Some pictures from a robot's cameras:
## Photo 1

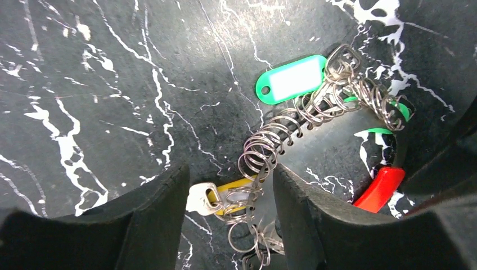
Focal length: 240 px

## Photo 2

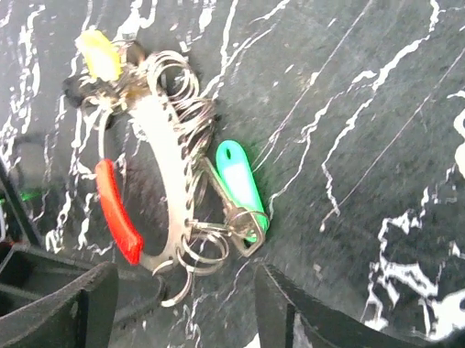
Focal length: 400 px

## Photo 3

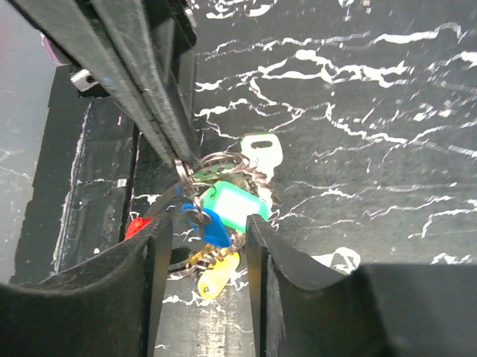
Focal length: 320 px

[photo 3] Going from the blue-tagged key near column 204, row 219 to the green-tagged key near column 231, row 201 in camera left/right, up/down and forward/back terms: 0.6 inches right, 0.4 inches up and 0.0 inches forward.
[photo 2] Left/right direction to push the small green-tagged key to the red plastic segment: left.
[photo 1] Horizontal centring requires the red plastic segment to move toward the left.
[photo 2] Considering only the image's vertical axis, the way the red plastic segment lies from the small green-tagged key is down.
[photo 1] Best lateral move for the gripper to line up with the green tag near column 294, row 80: right.
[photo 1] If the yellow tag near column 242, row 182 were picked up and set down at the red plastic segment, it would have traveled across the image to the right.
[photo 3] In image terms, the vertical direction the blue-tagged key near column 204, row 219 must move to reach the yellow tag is down.
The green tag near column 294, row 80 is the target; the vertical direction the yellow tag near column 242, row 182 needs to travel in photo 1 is up.
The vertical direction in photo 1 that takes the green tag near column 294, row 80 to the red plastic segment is down.
